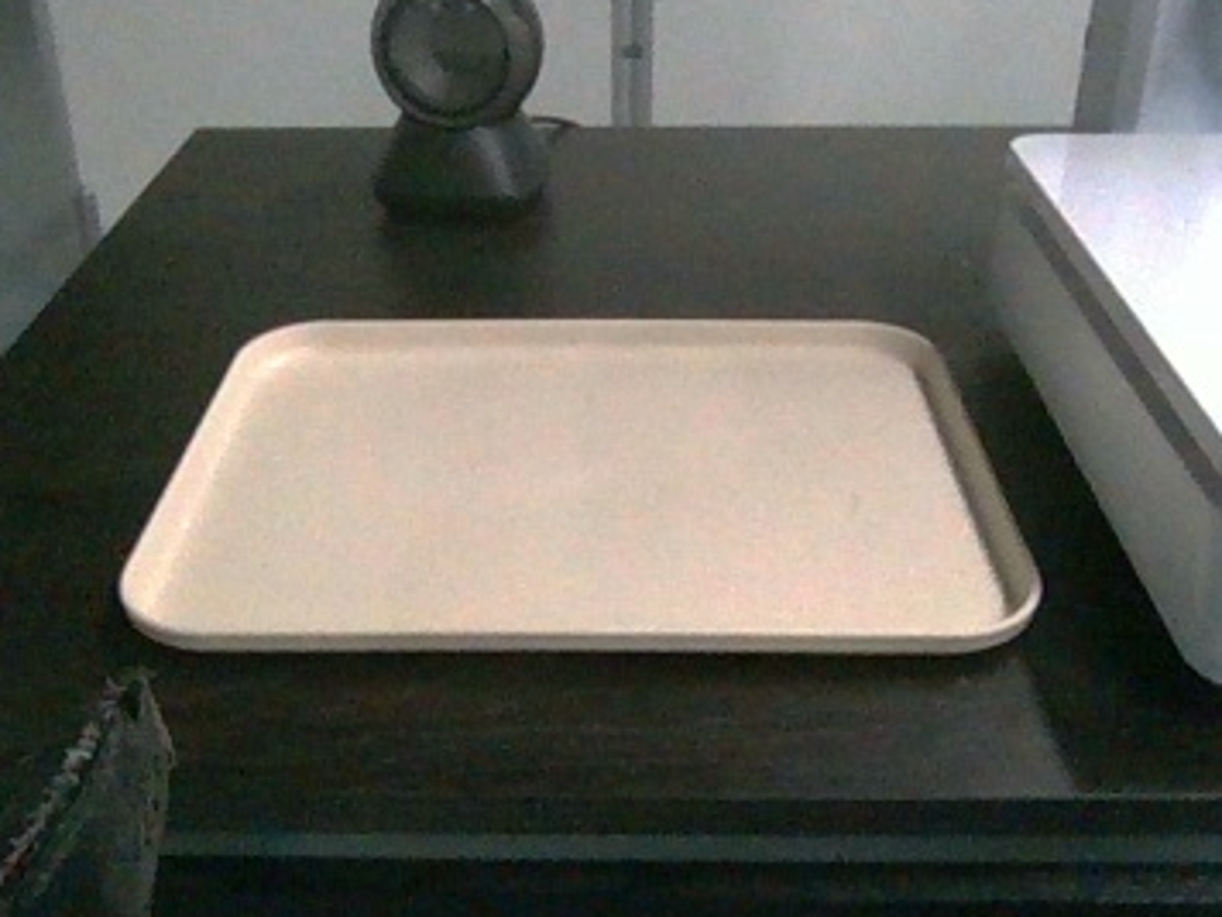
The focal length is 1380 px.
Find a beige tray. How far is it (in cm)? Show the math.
Position in the image: (393, 485)
Opposite edges: (170, 483), (997, 487)
Span in the image = √((997 - 170)² + (487 - 483)²) = 827 px
True span ≈ 30.3 cm
Distance = focal length · true span / span in the image = 1380 · 30.3 / 827 = 50.6 cm
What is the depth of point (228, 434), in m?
0.553
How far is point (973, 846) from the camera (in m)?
0.392
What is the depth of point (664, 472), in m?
0.531
